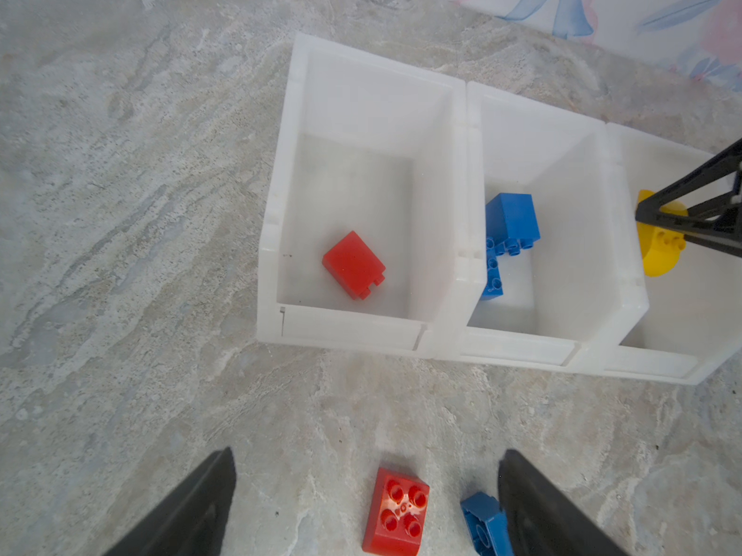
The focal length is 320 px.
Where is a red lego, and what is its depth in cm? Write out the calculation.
Position in the image: (393, 536)
Edges: (370, 509), (424, 520)
Apparent size = sqrt((424 - 370)^2 + (520 - 509)^2) = 55 px
True size ≈ 3.6 cm
Depth = focal length * true size / apparent size = 320 * 3.6 / 55 = 20.9 cm
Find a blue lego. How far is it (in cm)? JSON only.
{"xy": [484, 517], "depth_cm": 20.7}
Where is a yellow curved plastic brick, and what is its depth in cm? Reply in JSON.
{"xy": [663, 244], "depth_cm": 24.6}
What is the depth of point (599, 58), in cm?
40.0
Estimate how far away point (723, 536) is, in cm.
27.5
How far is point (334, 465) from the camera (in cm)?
21.9
